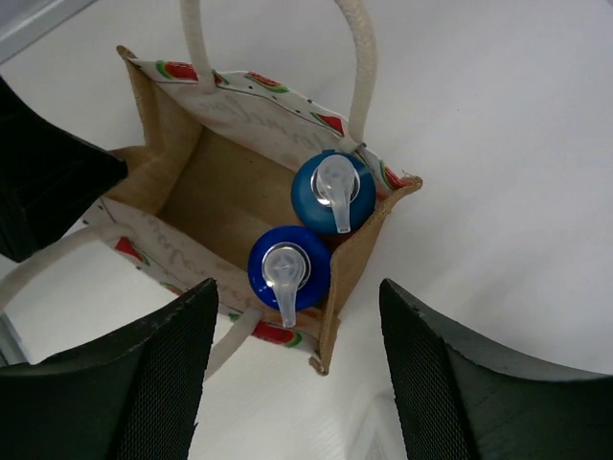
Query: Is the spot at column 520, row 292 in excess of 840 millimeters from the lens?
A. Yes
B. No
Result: B. No
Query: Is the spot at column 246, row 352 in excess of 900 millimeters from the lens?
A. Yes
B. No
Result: B. No
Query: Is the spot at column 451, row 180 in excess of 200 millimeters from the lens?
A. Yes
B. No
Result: A. Yes
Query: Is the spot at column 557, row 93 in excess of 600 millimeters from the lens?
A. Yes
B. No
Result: B. No
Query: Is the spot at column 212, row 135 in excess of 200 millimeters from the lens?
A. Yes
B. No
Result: A. Yes
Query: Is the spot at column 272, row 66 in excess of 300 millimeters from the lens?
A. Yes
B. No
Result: A. Yes
